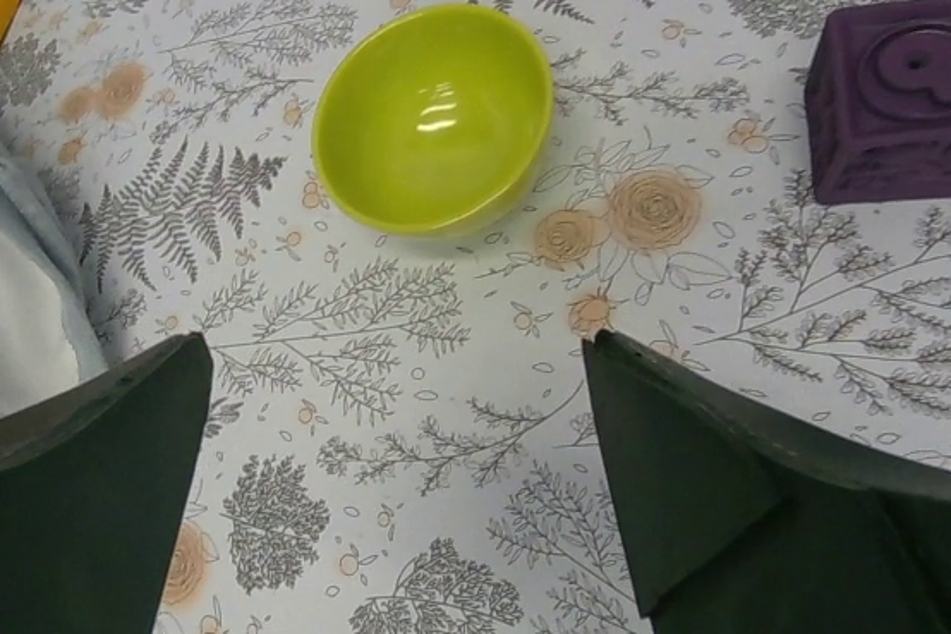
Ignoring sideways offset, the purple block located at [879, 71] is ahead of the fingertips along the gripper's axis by 11.8 cm.
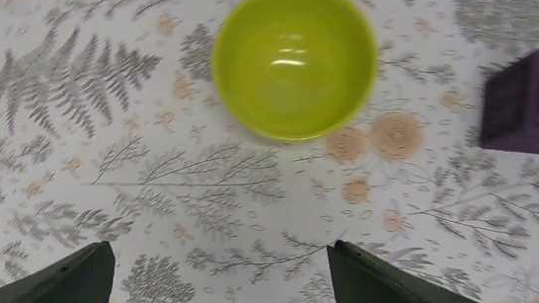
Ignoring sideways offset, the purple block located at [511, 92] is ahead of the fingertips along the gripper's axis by 14.8 cm.
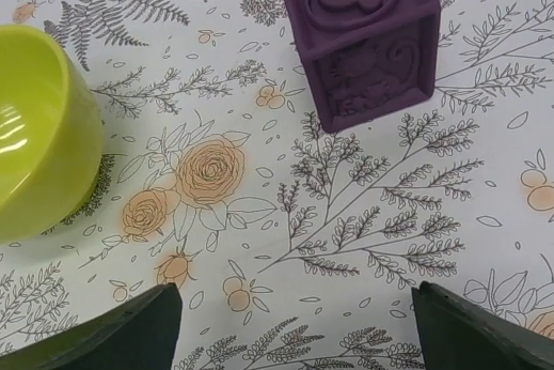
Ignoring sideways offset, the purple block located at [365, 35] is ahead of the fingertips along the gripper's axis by 7.6 cm.
